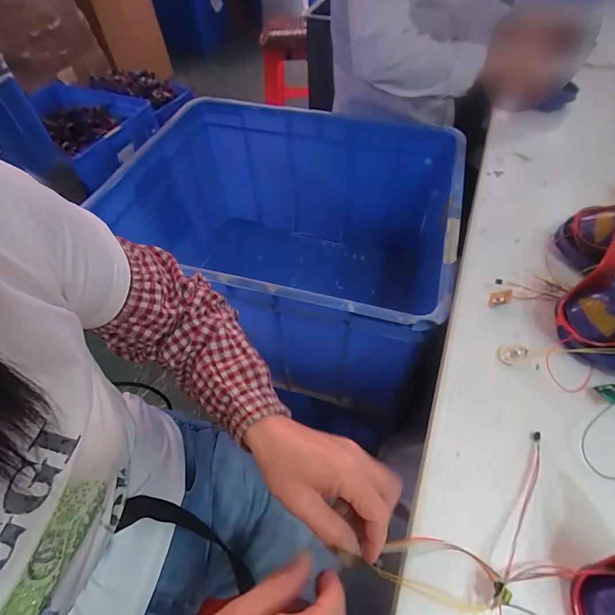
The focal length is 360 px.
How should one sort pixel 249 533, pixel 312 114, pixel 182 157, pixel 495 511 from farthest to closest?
pixel 182 157 > pixel 312 114 > pixel 249 533 > pixel 495 511

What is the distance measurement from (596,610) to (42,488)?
379 millimetres

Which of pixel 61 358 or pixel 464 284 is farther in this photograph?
pixel 464 284

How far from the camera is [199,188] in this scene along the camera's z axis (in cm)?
85.1

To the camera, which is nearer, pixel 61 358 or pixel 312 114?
pixel 61 358

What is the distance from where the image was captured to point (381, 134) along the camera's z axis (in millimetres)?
712

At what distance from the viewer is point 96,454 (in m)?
0.26

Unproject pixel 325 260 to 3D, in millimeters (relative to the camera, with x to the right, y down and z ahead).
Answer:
(49, -129, 973)

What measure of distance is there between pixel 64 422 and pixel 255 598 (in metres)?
0.17

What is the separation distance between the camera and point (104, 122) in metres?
1.45

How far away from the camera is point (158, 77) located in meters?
1.71

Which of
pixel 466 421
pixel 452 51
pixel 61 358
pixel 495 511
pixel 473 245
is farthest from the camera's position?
pixel 452 51

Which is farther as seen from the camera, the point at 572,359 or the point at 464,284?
the point at 464,284

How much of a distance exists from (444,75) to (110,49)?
1.75 meters

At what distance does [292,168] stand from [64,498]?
0.79 metres

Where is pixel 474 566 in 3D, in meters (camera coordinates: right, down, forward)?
(0.131, 0.203, 0.281)

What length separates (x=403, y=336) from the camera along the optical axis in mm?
477

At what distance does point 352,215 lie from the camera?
0.94m

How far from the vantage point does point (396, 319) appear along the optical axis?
1.442 ft

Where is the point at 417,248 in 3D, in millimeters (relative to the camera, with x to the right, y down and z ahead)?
(267, -143, 870)

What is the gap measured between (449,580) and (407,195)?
74.6 centimetres

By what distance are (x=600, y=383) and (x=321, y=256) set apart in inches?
27.40

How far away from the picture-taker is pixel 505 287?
425 millimetres
